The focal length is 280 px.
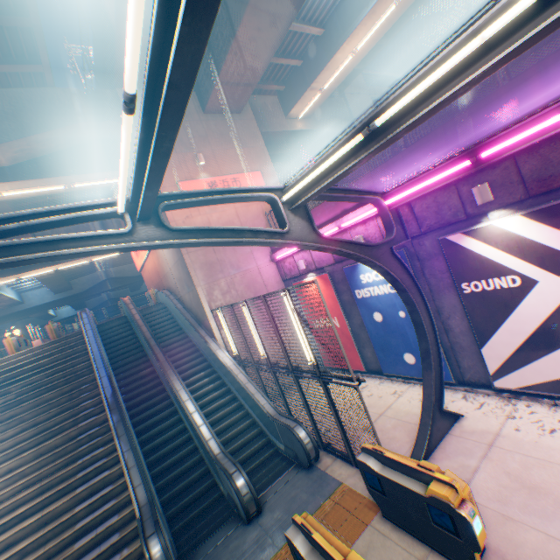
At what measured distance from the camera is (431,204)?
24.3 feet

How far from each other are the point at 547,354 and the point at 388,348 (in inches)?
171

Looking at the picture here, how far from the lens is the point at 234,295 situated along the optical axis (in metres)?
12.9

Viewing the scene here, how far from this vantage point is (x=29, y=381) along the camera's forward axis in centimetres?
1084

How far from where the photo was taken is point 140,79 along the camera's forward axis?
1215 centimetres

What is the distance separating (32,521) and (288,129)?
19.3 metres

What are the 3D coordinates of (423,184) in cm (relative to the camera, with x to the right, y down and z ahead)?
(328, -220, 642)

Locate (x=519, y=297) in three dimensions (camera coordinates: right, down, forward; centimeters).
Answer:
(553, 39, 647)

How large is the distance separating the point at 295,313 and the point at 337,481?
167 inches

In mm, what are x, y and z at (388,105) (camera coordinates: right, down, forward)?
(1387, -2240, 3594)

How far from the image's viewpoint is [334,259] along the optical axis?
1091 cm

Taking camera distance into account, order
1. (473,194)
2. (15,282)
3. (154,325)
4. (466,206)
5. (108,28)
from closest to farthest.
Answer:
1. (473,194)
2. (466,206)
3. (108,28)
4. (154,325)
5. (15,282)

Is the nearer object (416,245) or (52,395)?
(416,245)

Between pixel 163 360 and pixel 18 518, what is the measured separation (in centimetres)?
523

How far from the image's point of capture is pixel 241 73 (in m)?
12.1

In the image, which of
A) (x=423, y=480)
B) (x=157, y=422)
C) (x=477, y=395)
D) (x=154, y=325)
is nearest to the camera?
(x=423, y=480)

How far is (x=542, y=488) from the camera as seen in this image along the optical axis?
16.3ft

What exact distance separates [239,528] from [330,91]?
1951 centimetres

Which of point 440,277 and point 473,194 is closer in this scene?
point 473,194

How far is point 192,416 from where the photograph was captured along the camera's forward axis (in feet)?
28.9

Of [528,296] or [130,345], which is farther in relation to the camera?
[130,345]

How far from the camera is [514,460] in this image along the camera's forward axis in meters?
5.67

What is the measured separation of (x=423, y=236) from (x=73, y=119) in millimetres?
13706
